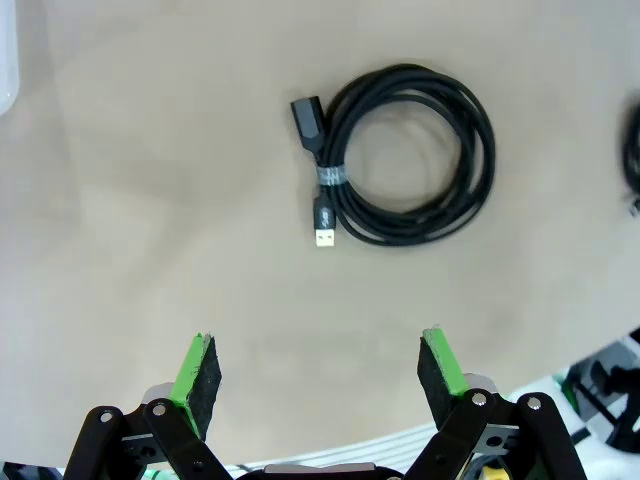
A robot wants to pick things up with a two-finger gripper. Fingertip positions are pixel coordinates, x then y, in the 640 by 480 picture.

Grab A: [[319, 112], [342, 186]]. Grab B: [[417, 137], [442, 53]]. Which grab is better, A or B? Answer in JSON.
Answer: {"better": "B", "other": "too_narrow"}

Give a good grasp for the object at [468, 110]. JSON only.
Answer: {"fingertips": [[298, 178], [361, 165]]}

